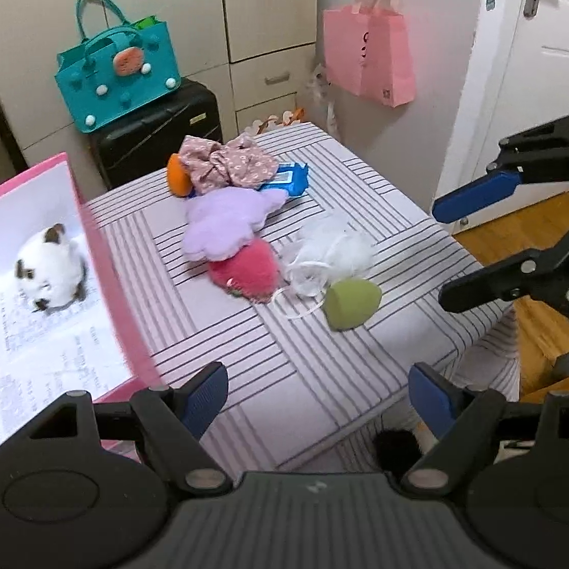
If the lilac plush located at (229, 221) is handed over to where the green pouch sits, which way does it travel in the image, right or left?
right
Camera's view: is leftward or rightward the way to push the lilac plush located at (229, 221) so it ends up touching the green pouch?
rightward
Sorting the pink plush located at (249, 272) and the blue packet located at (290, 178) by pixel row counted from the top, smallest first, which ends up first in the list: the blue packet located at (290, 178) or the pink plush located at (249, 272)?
the blue packet
